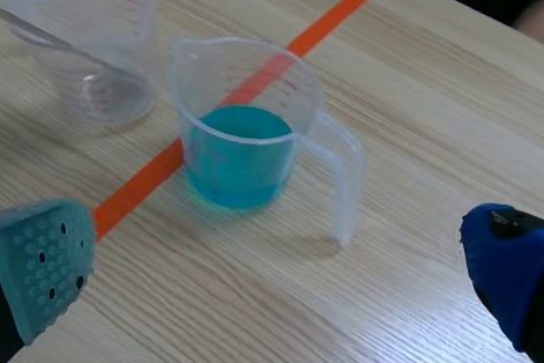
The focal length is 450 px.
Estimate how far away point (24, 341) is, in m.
0.09
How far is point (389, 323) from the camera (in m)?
0.31
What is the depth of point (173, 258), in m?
0.31
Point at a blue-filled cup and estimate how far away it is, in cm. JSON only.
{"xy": [247, 96], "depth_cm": 33.1}
